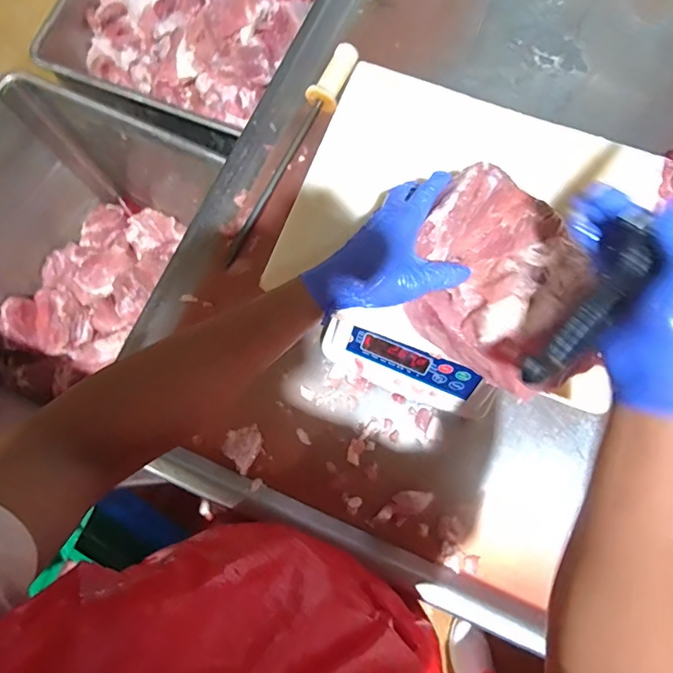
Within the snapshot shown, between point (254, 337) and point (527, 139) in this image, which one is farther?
point (527, 139)

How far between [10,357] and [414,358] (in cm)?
112.6

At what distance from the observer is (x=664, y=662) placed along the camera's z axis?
25.8 centimetres

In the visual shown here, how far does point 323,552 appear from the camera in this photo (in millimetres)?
453

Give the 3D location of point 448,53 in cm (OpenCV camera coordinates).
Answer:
(19.1, -48.4, 77.9)

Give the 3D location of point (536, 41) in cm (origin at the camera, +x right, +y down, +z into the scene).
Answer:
(34.4, -50.6, 78.6)

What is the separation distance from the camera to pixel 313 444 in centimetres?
61.5

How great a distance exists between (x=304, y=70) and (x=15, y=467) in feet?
2.280

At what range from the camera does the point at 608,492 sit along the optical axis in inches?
12.01

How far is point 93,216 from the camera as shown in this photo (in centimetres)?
128.8

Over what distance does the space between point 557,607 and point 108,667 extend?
0.272 m

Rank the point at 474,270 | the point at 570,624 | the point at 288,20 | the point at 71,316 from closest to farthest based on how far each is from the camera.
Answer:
1. the point at 570,624
2. the point at 474,270
3. the point at 288,20
4. the point at 71,316

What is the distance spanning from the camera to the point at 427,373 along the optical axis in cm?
56.6

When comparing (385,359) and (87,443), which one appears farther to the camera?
(385,359)

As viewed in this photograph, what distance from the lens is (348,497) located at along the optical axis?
60.1 centimetres

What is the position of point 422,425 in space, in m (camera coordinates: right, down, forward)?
(0.118, 0.123, 0.628)

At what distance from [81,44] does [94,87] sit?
21.2cm

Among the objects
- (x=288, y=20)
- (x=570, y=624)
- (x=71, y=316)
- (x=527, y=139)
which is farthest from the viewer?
(x=71, y=316)

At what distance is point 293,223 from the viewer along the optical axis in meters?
0.492

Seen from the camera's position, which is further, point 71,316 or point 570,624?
point 71,316

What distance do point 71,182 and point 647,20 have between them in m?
1.313

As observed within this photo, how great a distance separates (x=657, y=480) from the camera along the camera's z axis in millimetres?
288

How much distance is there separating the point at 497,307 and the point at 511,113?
0.288m
